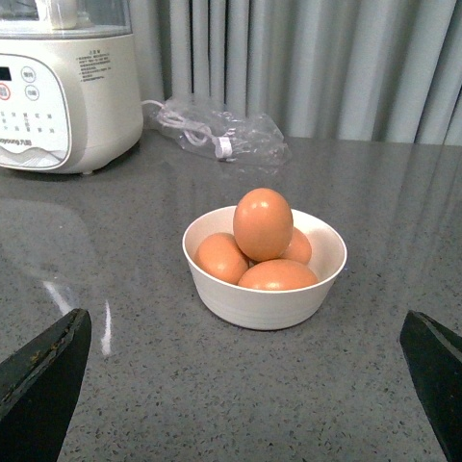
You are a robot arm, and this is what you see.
Distance, please: fingertips to the white bowl near (266, 308). I need it in centimetres. Round it.

15 cm

